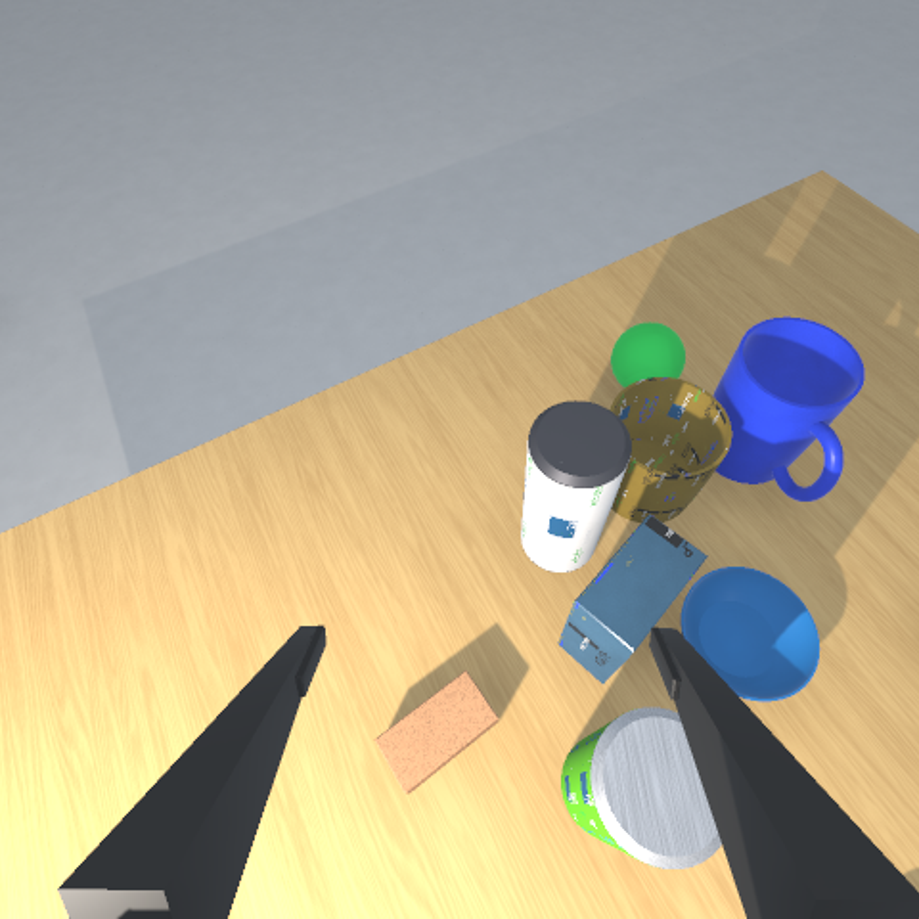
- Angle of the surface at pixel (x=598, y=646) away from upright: 0°
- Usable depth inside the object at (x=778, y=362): 96 mm
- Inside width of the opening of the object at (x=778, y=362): 69 mm
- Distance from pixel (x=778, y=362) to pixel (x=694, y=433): 79 mm
